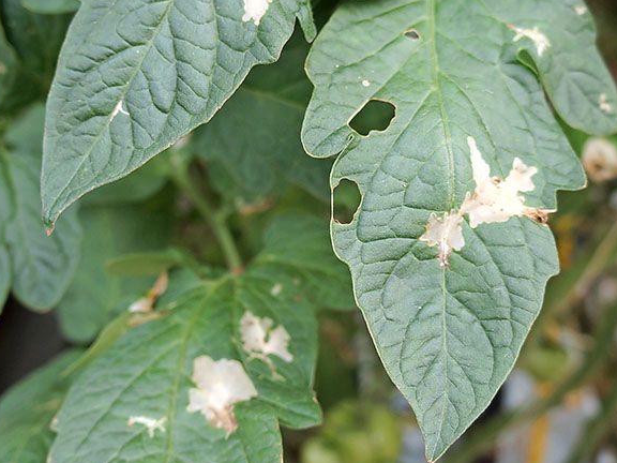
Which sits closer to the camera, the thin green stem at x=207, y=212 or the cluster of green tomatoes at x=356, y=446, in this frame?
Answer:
thin green stem
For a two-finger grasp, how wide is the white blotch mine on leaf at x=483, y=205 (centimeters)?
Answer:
1.6
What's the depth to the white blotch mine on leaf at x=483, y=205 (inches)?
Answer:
8.9
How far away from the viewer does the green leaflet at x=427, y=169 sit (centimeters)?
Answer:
22.7
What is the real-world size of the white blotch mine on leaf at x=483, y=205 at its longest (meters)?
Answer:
0.024
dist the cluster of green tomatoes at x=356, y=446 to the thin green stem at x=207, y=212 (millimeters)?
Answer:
135
